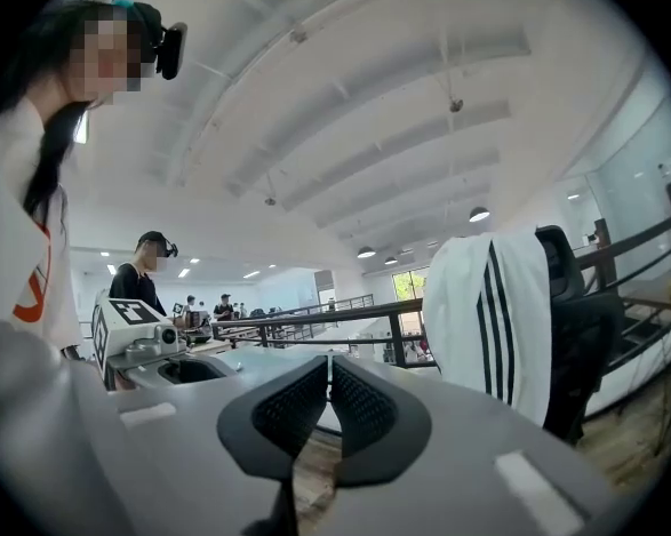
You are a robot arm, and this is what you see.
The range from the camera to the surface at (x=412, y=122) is 8.0 feet.
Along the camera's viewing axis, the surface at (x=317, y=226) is 19.1 feet out.
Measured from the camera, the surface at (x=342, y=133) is 8.4 feet away.
